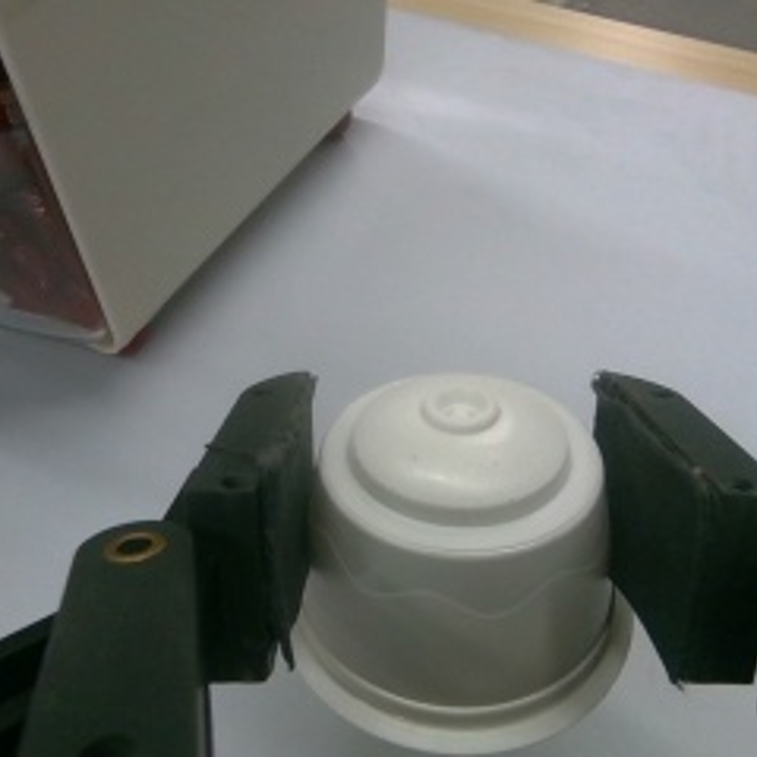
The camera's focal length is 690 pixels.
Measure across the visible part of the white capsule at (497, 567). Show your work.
Real size: about 3.9 cm
Edges: (316, 542), (610, 584)
Size in the image = sqrt((610 - 316)^2 + (584 - 542)^2) = 297 px
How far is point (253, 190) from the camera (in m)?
0.20
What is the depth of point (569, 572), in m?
0.08
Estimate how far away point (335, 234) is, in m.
0.23
